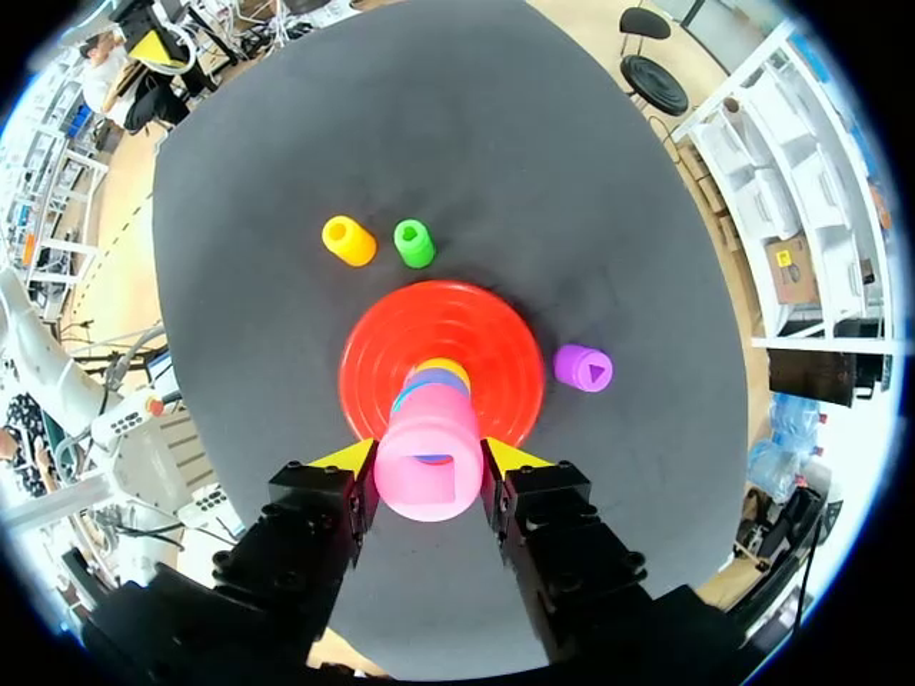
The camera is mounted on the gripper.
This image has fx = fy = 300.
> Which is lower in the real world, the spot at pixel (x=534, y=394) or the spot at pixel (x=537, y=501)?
the spot at pixel (x=534, y=394)
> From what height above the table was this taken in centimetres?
25.7 cm
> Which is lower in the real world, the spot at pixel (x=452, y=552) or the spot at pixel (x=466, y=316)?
the spot at pixel (x=452, y=552)
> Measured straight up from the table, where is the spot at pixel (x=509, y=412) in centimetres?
2.3 cm
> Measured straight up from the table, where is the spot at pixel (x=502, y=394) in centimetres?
2.3 cm
